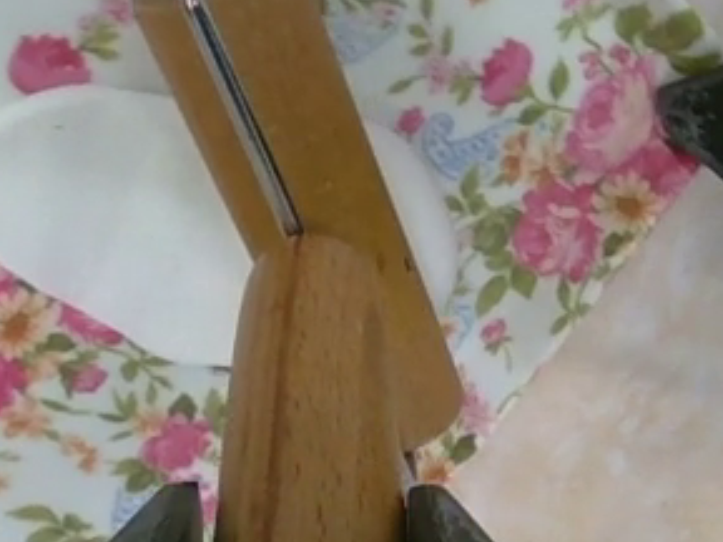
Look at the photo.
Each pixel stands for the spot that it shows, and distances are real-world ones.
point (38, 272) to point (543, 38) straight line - 5.1 in
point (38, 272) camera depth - 9.3 in
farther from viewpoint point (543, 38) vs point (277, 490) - Point (543, 38)
